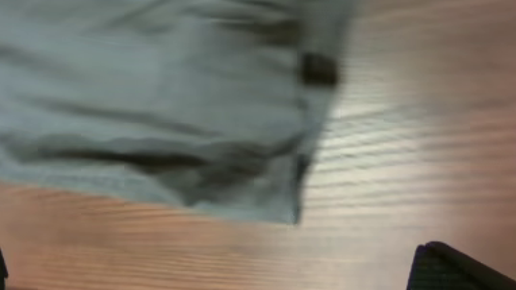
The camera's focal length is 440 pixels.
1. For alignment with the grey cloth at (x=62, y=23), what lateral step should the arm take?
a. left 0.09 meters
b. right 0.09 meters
a
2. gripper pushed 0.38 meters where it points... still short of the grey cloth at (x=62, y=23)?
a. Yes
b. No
b
